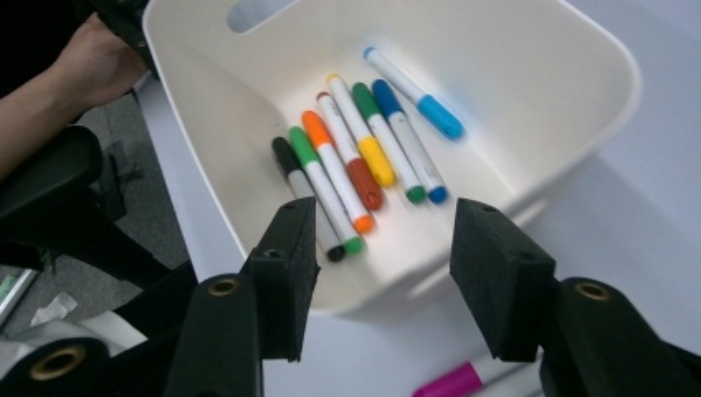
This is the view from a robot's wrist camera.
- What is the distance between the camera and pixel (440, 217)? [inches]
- Pixel (440, 217) sits about 11.1 inches away.
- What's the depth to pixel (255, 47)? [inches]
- It's roughly 12.1 inches from the lens.
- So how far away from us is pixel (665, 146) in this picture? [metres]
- Around 0.267 metres.
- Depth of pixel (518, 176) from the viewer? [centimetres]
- Looks like 27.1 centimetres.
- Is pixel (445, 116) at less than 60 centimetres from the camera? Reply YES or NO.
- YES
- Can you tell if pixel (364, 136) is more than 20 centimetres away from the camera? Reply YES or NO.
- YES
